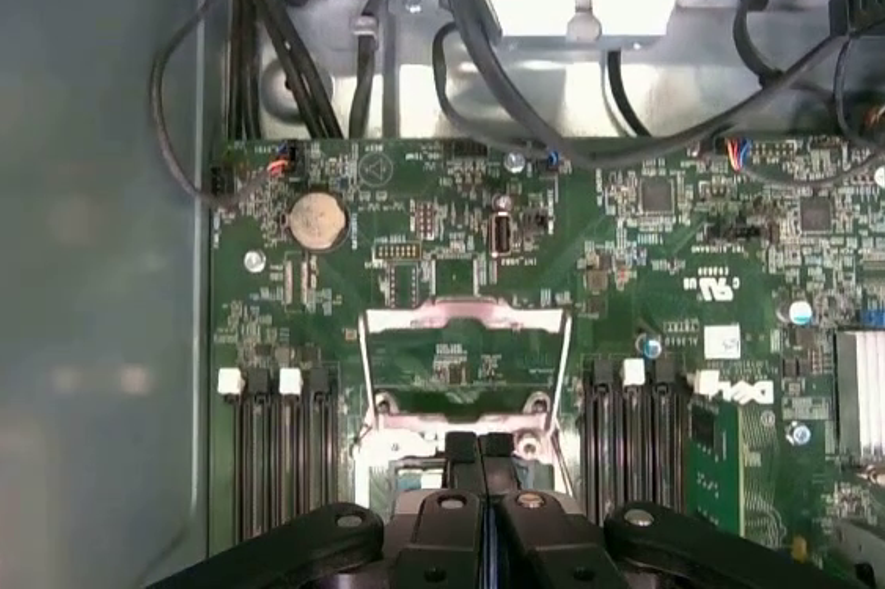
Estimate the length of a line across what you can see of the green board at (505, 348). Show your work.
Real size ~ 22.4 cm
Opposite edges: (212, 343), (834, 355)
Apparent size = sqrt((834 - 212)**2 + (355 - 343)**2) = 622 px
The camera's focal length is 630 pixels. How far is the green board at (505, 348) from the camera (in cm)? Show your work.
Depth = focal length * real size / apparent size = 630 * 22.4 / 622 = 22.7 cm
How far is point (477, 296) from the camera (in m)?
0.22
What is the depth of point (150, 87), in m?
0.19
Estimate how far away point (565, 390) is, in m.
0.22
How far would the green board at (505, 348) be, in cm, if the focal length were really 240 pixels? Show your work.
Depth = focal length * real size / apparent size = 240 * 22.4 / 622 = 8.6 cm
